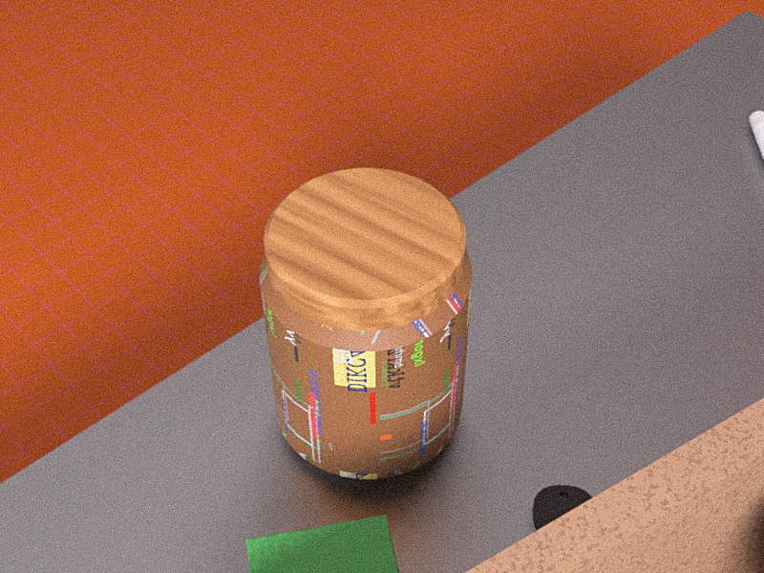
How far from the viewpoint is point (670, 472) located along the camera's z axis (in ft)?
0.944

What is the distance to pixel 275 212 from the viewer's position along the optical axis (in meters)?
0.385

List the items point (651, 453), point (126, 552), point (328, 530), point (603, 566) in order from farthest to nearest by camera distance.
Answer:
point (651, 453), point (126, 552), point (328, 530), point (603, 566)

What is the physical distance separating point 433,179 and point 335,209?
114.3 cm

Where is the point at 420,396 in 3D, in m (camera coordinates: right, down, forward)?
(0.014, 0.040, 0.394)

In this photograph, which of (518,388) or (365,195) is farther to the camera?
(518,388)

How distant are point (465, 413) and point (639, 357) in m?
0.082

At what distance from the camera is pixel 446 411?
415 millimetres

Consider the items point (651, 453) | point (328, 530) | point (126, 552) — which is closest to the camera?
point (328, 530)

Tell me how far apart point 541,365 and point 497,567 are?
0.677 ft

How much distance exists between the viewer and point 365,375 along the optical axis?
0.376m

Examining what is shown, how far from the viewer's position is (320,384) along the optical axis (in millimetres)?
385

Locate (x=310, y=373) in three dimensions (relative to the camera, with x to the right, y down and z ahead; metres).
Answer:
(-0.025, 0.031, 0.384)

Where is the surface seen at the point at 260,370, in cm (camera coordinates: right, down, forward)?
(-5.2, 3.6, 46.7)

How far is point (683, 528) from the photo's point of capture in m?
0.294

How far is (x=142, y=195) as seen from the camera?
4.920ft

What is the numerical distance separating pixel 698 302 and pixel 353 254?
196 millimetres

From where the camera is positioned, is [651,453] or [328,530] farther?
[651,453]

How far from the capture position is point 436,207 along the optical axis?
38.7cm

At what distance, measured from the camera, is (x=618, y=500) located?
0.282 meters

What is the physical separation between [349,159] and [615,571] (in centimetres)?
129.4

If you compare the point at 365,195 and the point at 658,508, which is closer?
the point at 658,508

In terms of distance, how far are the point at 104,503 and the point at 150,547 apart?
0.028m
